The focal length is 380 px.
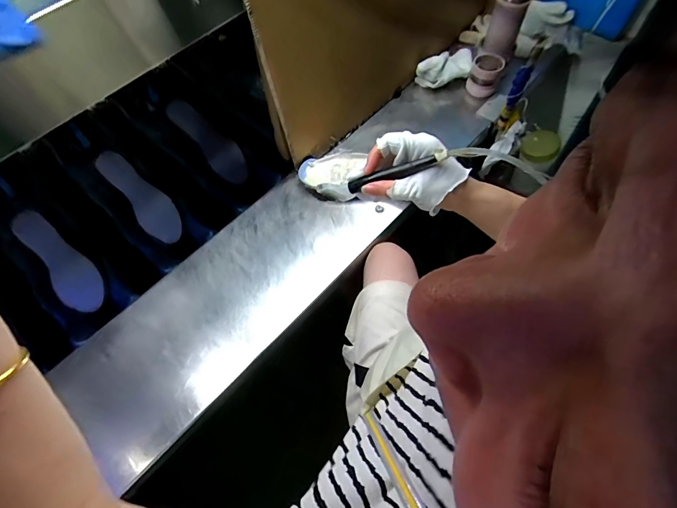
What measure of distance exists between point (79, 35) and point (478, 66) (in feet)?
2.644

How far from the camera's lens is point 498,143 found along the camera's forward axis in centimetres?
87.5

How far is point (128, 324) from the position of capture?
2.143 feet

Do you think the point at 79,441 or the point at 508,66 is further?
the point at 508,66

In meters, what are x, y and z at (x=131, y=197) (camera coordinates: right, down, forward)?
(-0.432, -0.118, 0.782)

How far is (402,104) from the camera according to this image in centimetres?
88.2

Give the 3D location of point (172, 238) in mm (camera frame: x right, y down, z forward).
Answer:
(-348, -32, 788)

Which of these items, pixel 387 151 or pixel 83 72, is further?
pixel 83 72

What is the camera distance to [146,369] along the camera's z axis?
0.619 meters

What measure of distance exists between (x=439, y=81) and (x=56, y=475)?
0.941 m

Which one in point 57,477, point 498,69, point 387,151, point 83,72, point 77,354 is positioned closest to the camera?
point 57,477

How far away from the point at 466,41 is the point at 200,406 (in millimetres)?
1107

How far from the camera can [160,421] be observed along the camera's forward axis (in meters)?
0.581

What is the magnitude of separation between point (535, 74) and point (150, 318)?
41.08 inches

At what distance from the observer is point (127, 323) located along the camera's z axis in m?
0.654

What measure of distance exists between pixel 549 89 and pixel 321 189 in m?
0.926

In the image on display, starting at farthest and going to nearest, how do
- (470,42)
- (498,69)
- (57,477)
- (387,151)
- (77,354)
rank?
1. (470,42)
2. (498,69)
3. (77,354)
4. (387,151)
5. (57,477)

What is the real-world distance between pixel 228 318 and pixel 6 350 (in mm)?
440

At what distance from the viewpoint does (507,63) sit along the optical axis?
843 mm

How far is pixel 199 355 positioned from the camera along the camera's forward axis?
2.047 ft

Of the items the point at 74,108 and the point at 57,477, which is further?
the point at 74,108

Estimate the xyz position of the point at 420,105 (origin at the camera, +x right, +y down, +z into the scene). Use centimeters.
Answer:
(19.5, -35.3, 89.4)

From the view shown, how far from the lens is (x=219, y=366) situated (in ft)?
2.020
